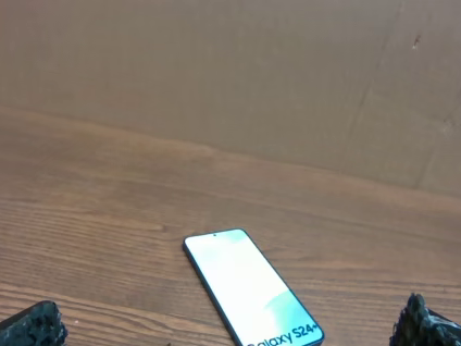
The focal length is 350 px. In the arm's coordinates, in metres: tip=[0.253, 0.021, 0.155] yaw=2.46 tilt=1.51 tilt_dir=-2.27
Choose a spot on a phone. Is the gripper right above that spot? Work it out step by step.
Phone: at (274, 330)
Going straight down, the gripper lands: below the image
Gap right in the image ≈ 0.065 m
Gap up in the image ≈ 0.133 m
Image right, in the arm's axes = (cos(yaw), sin(yaw)) = (cos(2.46), sin(2.46)) = (-0.777, 0.630)
Image up, in the arm's axes = (-sin(yaw), cos(yaw)) = (-0.630, -0.777)
Move = gap right * image right + gap up * image up = 0.065 * (-0.777, 0.630) + 0.133 * (-0.630, -0.777) = (-0.134, -0.062) m
Goal = tip + move = (0.253, 0.021) + (-0.134, -0.062) = (0.119, -0.041) m
Distance to move = sqrt((-0.134)^2 + (-0.062)^2) = 0.148 m
Lined up (within 0.02 m)? 0.148 >= 0.02, so no
